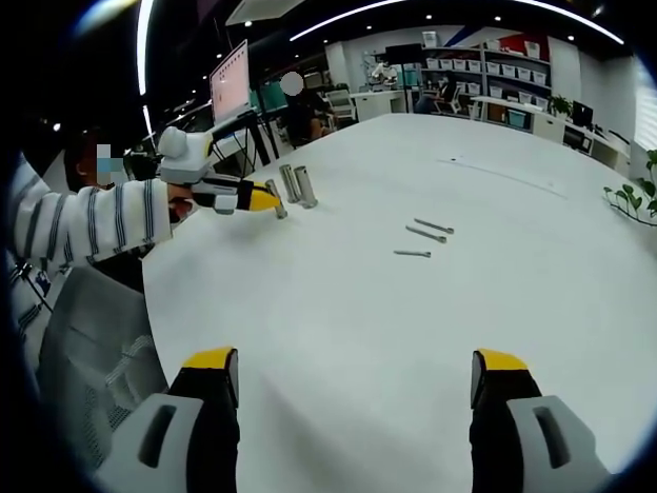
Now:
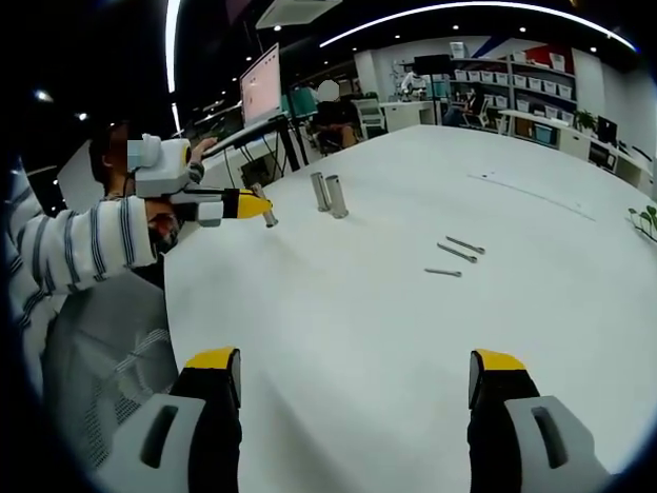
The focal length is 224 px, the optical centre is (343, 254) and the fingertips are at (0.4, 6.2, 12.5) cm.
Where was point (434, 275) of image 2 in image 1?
[403, 256]
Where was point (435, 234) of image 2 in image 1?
[404, 217]
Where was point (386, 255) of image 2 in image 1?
[356, 240]
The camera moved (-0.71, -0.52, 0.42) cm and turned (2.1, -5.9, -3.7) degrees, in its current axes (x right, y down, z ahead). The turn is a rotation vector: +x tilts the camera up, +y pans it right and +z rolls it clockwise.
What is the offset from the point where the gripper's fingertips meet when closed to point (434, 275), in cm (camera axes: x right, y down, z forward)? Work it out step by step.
Match in image 1: (403, 256)
Lens distortion: small
Without the rotation = (403, 256) rotated by (-2.1, 5.9, 3.7) degrees = (428, 269)
Parallax in x = 428 − 434 = -6 px, too small to triangulate
Depth ≈ 21.8 cm
Right of the camera ≈ 9.4 cm
Down from the camera ≈ 2.1 cm
From the fingertips = (right, down, depth) − fingertips = (9.4, 2.1, 21.8) − (0.4, 6.2, 12.5) = (9.0, -4.1, 9.3) cm
Would closing now pinch that exact spot? no
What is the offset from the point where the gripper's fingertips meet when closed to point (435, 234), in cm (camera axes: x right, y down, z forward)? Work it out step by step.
Match in image 1: (404, 217)
Lens distortion: small
Without the rotation = (404, 217) rotated by (-2.1, 5.9, 3.7) degrees = (431, 229)
Parallax in y = 229 − 234 = -5 px, too small to triangulate
Depth ≈ 26.7 cm
Right of the camera ≈ 11.7 cm
Down from the camera ≈ -2.6 cm
From the fingertips = (right, down, depth) − fingertips = (11.7, -2.6, 26.7) − (0.4, 6.2, 12.5) = (11.3, -8.8, 14.2) cm
Would closing now pinch that exact spot? no
